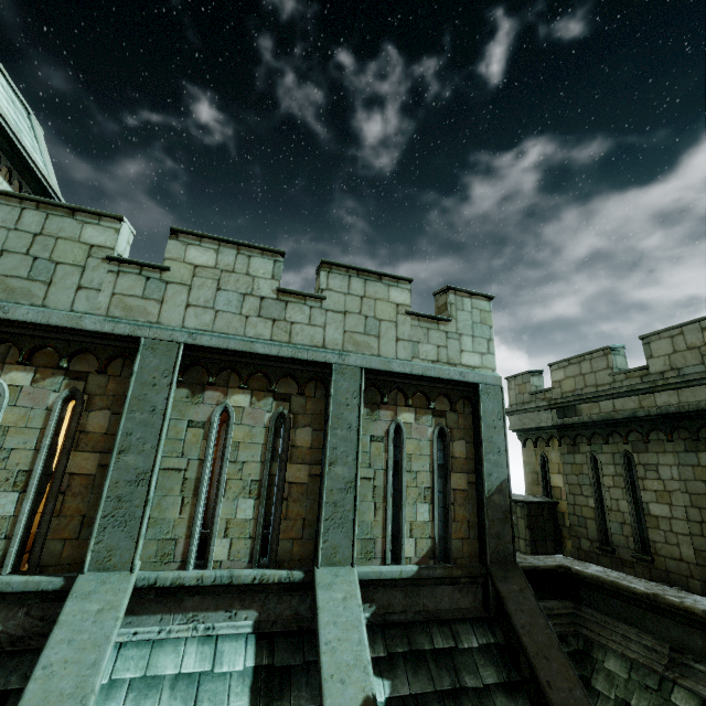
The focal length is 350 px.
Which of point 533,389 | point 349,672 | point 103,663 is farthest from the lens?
point 533,389

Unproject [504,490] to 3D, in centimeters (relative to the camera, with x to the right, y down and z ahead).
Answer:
(298, 270, 694)

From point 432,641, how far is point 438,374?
4.49m

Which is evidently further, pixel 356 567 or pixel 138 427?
pixel 356 567

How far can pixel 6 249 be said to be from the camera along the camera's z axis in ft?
18.1

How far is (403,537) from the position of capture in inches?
248

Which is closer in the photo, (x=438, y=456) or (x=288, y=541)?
(x=288, y=541)

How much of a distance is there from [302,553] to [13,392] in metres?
5.04

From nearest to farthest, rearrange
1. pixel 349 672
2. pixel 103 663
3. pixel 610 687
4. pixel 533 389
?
pixel 103 663 < pixel 349 672 < pixel 610 687 < pixel 533 389

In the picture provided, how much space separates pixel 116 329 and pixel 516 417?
12696 millimetres

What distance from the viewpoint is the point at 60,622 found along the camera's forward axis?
4.25 metres

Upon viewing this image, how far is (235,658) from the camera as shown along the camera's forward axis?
16.0 feet

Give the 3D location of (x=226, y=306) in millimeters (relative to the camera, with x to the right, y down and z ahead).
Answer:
(-2266, -841, 6332)

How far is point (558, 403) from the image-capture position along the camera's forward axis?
1130 cm

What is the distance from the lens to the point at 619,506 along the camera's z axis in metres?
9.42

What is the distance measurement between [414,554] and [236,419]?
156 inches

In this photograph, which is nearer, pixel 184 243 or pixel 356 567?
pixel 356 567

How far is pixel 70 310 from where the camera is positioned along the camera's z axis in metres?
5.57

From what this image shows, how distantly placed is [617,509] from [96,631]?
11.5m

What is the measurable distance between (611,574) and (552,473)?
5.32m

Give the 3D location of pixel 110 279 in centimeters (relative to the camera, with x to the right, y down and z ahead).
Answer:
(-402, -122, 587)

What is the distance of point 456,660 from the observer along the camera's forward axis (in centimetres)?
555

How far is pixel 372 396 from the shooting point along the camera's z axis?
6922 millimetres
